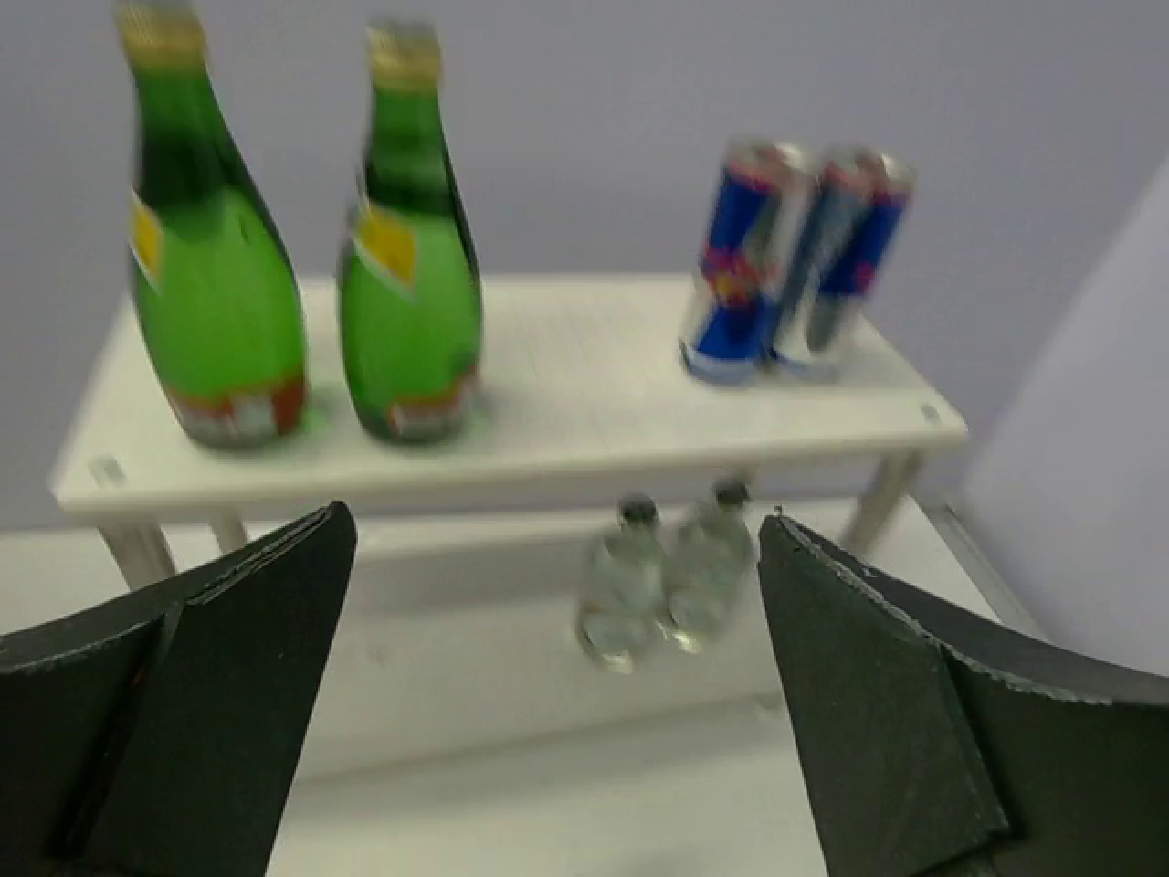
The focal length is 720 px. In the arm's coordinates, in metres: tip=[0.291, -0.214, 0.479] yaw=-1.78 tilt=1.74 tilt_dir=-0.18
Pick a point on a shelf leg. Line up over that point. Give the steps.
Shelf leg: pixel (139, 549)
Going straight down, the gripper lands: below the picture
Gap right in the picture ≈ -0.184 m
Gap up in the picture ≈ 0.130 m
Picture right, in the arm's axes = (cos(yaw), sin(yaw)) = (cos(-1.78), sin(-1.78)) = (-0.208, -0.978)
Picture up, in the arm's axes = (-sin(yaw), cos(yaw)) = (0.978, -0.208)
Move = gap right × picture right + gap up × picture up = -0.184 × (-0.208, -0.978) + 0.130 × (0.978, -0.208) = (0.165, 0.153) m
Goal = tip + move = (0.291, -0.214) + (0.165, 0.153) = (0.456, -0.061) m
Length of the move = √(0.165² + 0.153²) = 0.225 m
Lined up to begin with (within 0.02 m)? 0.225 ≥ 0.02, so no
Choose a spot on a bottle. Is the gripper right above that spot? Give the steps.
Bottle: pixel (216, 300)
Going straight down, the gripper lands: below the picture
Gap right in the picture ≈ -0.141 m
Gap up in the picture ≈ 0.162 m
Picture right, in the arm's axes = (cos(yaw), sin(yaw)) = (cos(-1.78), sin(-1.78)) = (-0.208, -0.978)
Picture up, in the arm's axes = (-sin(yaw), cos(yaw)) = (0.978, -0.208)
Move = gap right × picture right + gap up × picture up = -0.141 × (-0.208, -0.978) + 0.162 × (0.978, -0.208) = (0.188, 0.104) m
Goal = tip + move = (0.291, -0.214) + (0.188, 0.104) = (0.479, -0.110) m
Length of the move = √(0.188² + 0.104²) = 0.215 m
Lined up (within 0.02 m)? 0.215 ≥ 0.02, so no
